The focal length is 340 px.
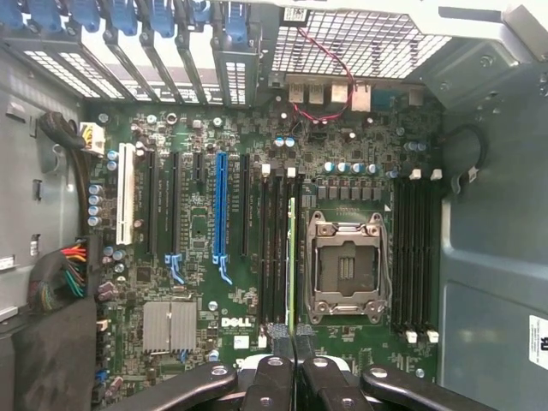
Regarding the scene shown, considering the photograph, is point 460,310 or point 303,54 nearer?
point 303,54

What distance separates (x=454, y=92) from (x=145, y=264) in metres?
0.287

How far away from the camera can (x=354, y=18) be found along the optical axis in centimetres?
19.5

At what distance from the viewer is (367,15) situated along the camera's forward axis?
0.630 ft

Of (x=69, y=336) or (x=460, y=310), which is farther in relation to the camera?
(x=460, y=310)

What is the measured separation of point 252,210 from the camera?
30.5 cm

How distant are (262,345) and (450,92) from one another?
0.856 feet

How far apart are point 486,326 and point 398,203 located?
0.122 m

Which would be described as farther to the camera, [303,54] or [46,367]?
[303,54]

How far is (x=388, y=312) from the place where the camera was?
1.027 feet

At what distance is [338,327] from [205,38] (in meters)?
0.259

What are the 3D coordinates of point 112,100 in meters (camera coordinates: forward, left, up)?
(0.290, 0.139, 0.094)

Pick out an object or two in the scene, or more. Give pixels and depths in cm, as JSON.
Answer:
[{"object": "motherboard", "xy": [202, 258], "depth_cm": 30.2}]

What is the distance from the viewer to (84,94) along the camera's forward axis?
0.906ft

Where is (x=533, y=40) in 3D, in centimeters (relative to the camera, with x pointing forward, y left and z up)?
(18.1, -14.1, 9.2)

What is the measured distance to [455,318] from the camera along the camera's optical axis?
0.971 feet

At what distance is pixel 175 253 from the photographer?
11.64 inches

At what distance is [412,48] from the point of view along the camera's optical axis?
0.745ft
